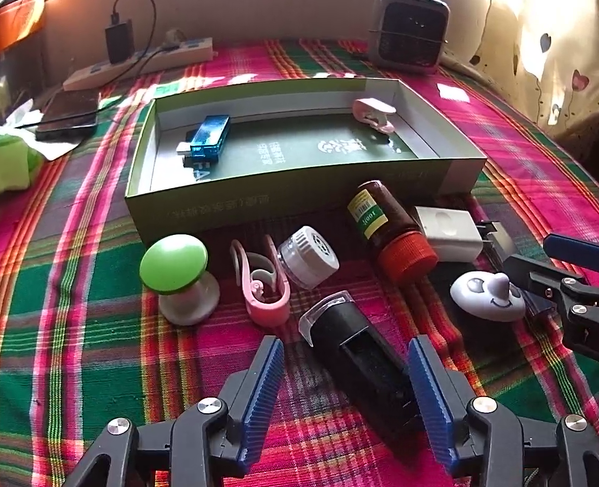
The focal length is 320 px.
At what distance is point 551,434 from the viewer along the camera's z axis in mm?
52

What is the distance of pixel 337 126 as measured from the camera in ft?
0.918

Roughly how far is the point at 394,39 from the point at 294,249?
1.353 feet

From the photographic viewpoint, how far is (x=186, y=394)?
0.416 ft

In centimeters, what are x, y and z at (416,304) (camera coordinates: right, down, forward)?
(6.3, 3.3, 16.1)

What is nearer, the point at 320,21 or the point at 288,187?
the point at 288,187

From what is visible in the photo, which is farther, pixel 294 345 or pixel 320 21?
pixel 320 21

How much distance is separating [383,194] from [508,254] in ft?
0.309

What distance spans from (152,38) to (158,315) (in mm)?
575

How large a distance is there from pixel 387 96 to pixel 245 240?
22.9 cm

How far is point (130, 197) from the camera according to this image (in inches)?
6.09

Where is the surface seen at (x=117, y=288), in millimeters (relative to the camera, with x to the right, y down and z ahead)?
(-106, 24, 163)

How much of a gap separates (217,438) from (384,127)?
0.888ft

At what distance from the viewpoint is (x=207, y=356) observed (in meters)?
0.140

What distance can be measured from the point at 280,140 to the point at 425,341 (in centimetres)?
20.6

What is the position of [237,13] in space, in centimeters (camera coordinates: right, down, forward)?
(-13.2, -43.0, 48.1)

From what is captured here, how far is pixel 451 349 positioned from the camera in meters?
0.142

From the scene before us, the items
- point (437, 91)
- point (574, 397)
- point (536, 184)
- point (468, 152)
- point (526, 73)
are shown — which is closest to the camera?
point (574, 397)

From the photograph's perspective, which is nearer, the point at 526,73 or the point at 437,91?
the point at 437,91

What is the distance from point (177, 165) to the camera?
234mm

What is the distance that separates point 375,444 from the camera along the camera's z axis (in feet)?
0.373

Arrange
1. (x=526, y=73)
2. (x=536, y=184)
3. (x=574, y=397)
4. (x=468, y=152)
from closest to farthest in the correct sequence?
1. (x=574, y=397)
2. (x=468, y=152)
3. (x=536, y=184)
4. (x=526, y=73)

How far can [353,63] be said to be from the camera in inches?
17.48
